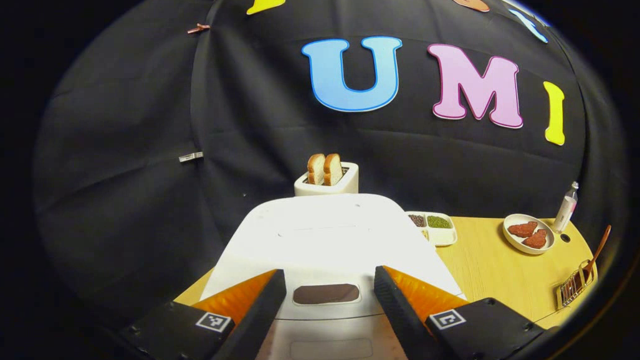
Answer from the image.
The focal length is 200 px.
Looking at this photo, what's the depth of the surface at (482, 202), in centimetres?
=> ~51.2 centimetres
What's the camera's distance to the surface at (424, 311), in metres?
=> ~0.073 metres
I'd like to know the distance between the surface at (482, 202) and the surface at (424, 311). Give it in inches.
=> ~26.1 inches
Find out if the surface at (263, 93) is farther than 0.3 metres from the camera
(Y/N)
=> Y
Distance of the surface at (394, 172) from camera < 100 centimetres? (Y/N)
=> Y
